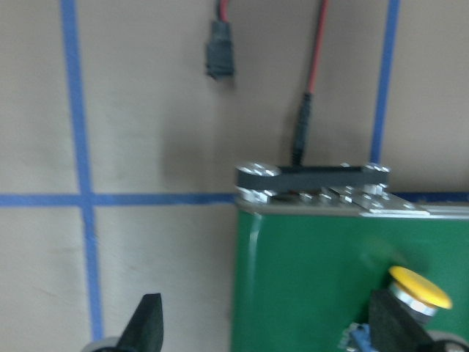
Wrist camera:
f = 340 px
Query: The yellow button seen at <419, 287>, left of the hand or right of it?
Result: Right, I think.
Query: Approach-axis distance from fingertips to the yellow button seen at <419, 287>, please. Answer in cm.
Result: 7 centimetres in the pointing direction.
